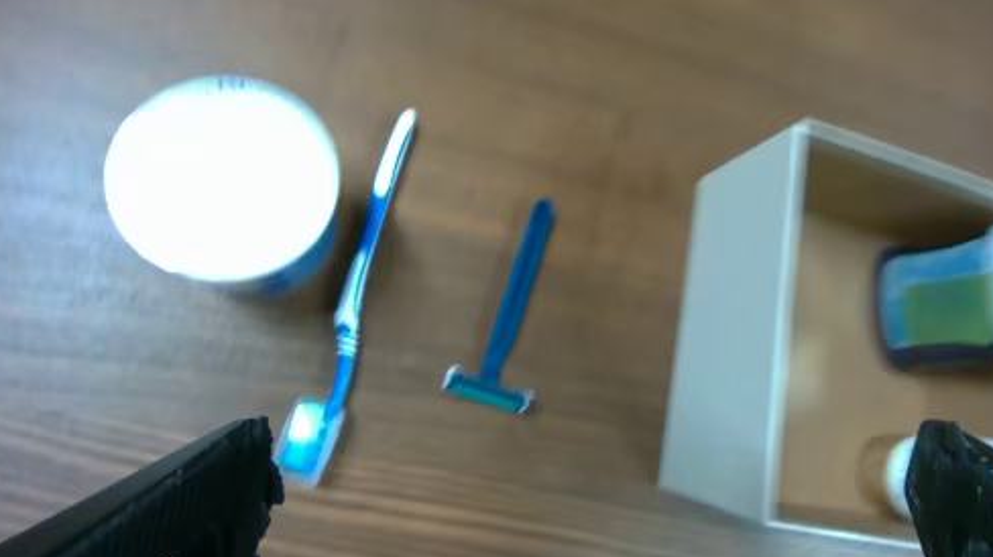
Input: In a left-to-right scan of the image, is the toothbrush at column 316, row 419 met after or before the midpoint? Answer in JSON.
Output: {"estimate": "before"}
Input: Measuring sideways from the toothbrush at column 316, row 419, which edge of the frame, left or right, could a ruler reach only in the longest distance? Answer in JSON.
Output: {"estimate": "right"}
